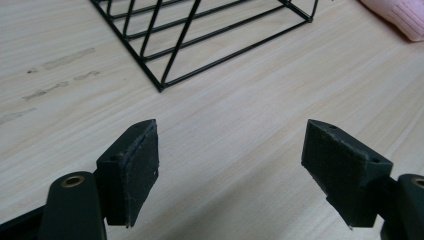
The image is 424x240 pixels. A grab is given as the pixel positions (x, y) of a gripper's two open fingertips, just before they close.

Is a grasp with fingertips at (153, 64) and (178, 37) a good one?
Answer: No

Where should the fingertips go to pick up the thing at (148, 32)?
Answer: [[136, 38], [167, 51]]

